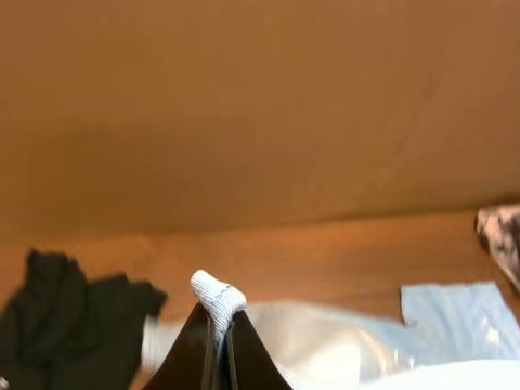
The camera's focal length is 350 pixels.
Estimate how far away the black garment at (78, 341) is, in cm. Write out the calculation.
Real span: about 24.3 cm
Edge pixels: (0, 315), (139, 362)
Span in pixels = sqrt((139 - 0)^2 + (362 - 315)^2) = 147 px
Depth = focal length * real span / span in pixels = 350 * 24.3 / 147 = 57.9 cm
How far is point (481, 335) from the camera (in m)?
0.59
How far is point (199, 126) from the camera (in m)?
0.48
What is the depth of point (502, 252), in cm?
67.0
